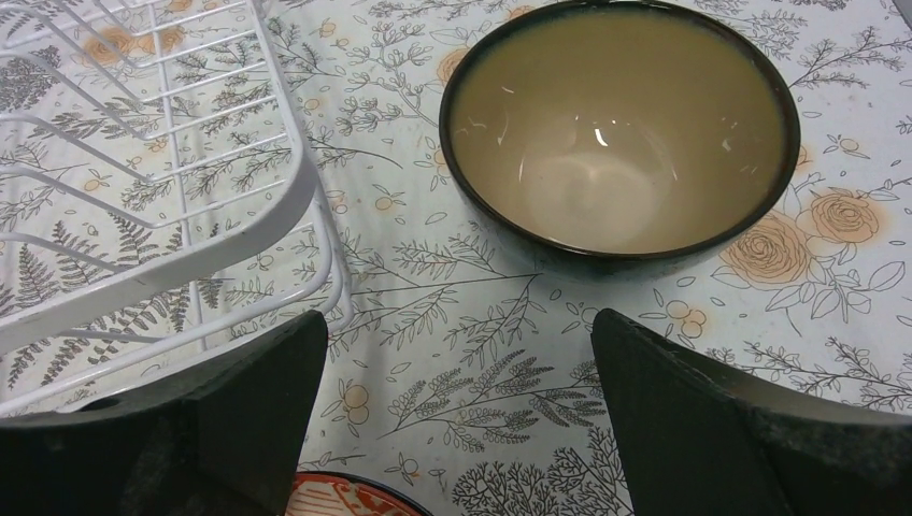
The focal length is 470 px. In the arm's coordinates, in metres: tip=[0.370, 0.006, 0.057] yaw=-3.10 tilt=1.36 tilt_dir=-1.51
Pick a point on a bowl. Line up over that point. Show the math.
Bowl: at (622, 131)
Spot straight below the gripper: (472, 365)
Error right in the image ≈ 0.073 m
Error up in the image ≈ 0.101 m
Image right, in the arm's axes = (cos(yaw), sin(yaw)) = (cos(-3.10), sin(-3.10)) = (-0.999, -0.042)
Image up, in the arm's axes = (-sin(yaw), cos(yaw)) = (0.042, -0.999)
Move = error right * image right + error up * image up = 0.073 * (-0.999, -0.042) + 0.101 * (0.042, -0.999) = (-0.069, -0.104) m
New position = tip + move = (0.370, 0.006) + (-0.069, -0.104) = (0.301, -0.098) m
Distance to move = sqrt((-0.069)^2 + (-0.104)^2) = 0.125 m
Lined up already (within 0.02 m)? 0.125 >= 0.02, so no
